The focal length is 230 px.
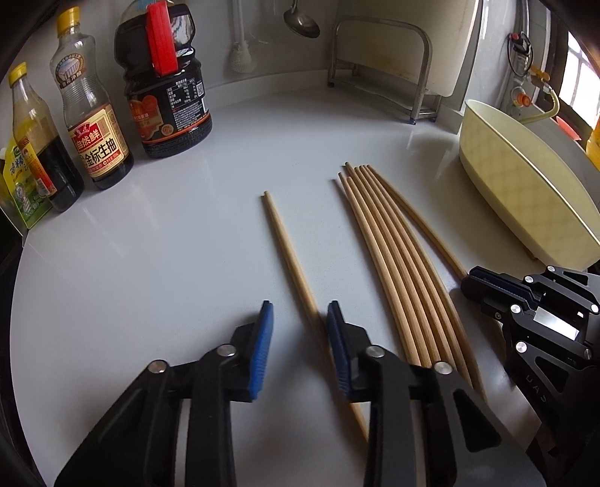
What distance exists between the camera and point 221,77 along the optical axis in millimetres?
293

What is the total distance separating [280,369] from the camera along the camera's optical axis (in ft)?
0.37

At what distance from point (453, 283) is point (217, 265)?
0.17 metres

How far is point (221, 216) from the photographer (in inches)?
6.87

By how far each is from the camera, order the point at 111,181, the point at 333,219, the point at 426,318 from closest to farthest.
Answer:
the point at 426,318 → the point at 333,219 → the point at 111,181

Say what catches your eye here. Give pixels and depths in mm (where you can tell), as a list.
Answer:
- single wooden chopstick [288,247]: 154 mm
- metal rack [386,63]: 265 mm
- brush [240,56]
- green pouch [18,187]
- hanging ladle [300,20]

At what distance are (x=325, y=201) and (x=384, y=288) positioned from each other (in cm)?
8.5

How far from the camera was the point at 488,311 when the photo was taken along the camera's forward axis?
106mm

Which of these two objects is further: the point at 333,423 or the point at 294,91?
the point at 294,91

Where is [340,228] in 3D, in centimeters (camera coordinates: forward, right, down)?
(16.8, 3.0, -1.7)

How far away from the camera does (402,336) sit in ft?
0.39

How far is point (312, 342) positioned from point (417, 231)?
119 millimetres

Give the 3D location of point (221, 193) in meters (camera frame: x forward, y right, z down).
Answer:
(0.190, -0.070, -0.050)

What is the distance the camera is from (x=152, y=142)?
8.43 inches

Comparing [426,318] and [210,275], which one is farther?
[210,275]

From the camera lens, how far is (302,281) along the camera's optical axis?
0.14 meters

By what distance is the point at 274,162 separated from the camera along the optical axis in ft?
0.71

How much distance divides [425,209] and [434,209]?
0.42 inches
